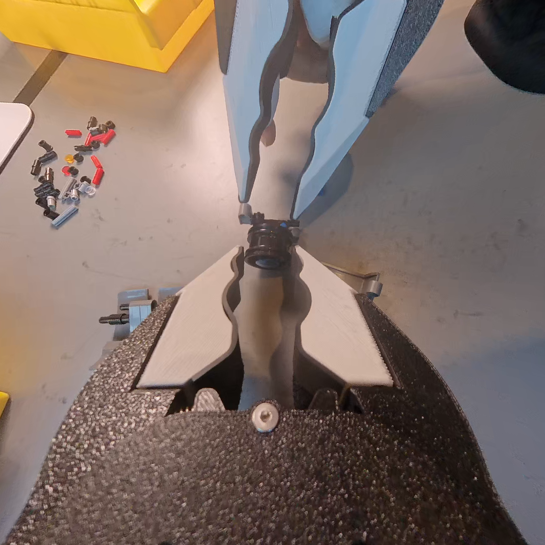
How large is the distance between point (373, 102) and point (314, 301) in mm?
98

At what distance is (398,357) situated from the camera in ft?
0.23

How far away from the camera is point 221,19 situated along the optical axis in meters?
0.10

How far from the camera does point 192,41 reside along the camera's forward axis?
0.26m

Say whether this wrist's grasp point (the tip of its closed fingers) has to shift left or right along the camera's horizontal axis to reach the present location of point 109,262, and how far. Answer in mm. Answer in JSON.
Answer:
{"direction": "left", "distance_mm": 131}

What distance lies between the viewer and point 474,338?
133mm

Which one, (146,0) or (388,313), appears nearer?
(388,313)

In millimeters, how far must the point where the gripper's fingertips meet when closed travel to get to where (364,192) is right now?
85

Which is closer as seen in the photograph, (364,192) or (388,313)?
(388,313)

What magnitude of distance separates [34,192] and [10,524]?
25.1cm

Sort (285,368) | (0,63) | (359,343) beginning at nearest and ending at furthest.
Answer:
1. (359,343)
2. (285,368)
3. (0,63)

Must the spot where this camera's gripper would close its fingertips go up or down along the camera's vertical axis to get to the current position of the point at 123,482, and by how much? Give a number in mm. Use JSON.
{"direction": "down", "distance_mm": 53}

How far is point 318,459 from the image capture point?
0.05 meters

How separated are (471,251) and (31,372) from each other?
31.4 centimetres

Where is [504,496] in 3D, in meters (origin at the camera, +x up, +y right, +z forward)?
(-0.109, 0.113, 0.111)

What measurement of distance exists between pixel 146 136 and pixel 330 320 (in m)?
0.25

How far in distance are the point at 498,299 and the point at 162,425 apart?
0.18 meters

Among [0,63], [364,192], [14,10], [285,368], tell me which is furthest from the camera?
[0,63]

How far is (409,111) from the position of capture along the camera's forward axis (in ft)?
0.61

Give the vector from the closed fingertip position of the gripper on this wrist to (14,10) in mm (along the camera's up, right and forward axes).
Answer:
(270, -280, 95)

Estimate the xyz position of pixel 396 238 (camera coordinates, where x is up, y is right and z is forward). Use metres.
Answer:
(0.024, 0.085, 0.158)

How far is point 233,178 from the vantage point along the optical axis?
0.19m

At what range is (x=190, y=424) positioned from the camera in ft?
0.17

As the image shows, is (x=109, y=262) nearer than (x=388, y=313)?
No

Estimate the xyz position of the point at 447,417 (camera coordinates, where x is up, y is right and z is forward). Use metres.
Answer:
(-0.036, 0.043, 0.056)

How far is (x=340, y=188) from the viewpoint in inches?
6.90

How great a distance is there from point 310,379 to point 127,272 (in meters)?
0.17
